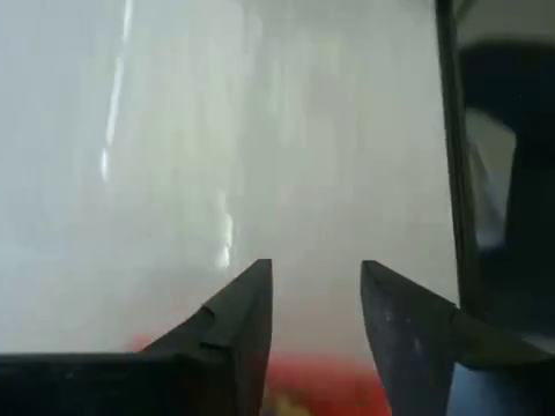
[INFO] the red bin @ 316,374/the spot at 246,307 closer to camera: The spot at 246,307.
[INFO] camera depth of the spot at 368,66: 26 cm.
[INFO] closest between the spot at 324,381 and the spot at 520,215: The spot at 324,381.
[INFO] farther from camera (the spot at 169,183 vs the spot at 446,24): The spot at 446,24.
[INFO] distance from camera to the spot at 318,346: 22 cm.
